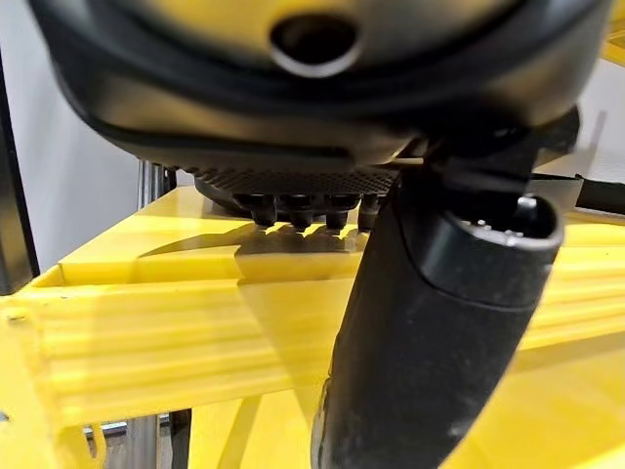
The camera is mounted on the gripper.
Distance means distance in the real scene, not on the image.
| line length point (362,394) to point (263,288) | 51 millimeters. |
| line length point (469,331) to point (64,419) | 132 millimeters. |
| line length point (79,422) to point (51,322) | 41 millimeters. |
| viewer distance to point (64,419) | 101 millimeters. |
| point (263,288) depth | 105 millimeters. |
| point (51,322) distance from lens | 90 millimeters. |
